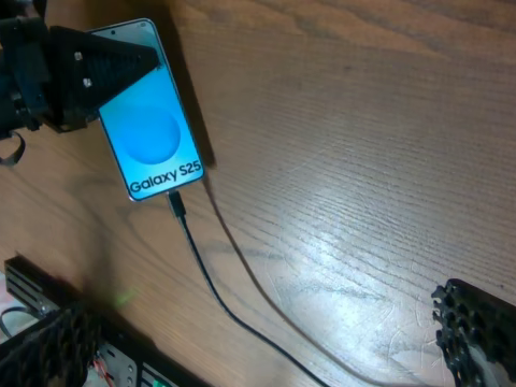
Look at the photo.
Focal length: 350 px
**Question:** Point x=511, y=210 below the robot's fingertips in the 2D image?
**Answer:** No.

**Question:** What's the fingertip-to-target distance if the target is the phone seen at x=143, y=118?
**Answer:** 9.3 in.

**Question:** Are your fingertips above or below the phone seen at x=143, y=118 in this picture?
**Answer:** Below.

